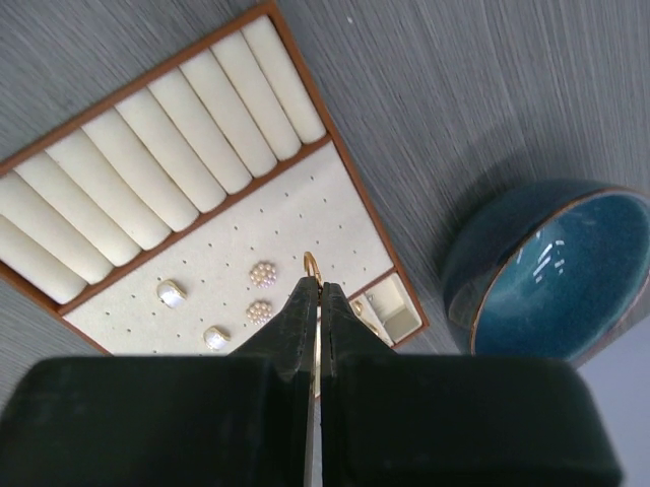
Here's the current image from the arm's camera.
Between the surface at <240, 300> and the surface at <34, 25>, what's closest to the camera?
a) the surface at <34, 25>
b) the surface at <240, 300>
a

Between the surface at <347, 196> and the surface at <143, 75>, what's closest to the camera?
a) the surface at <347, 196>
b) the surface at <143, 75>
b

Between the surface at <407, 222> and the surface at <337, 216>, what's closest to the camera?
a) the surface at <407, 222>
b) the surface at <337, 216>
b

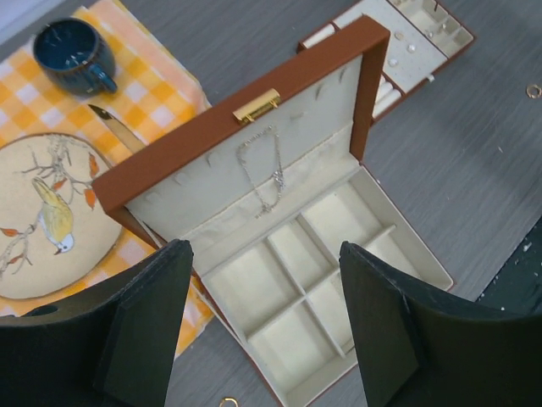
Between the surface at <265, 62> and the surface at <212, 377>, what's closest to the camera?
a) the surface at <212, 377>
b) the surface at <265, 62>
a

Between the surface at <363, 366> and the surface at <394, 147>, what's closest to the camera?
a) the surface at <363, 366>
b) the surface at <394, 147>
a

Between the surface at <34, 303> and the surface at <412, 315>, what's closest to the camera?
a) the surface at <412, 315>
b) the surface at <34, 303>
a

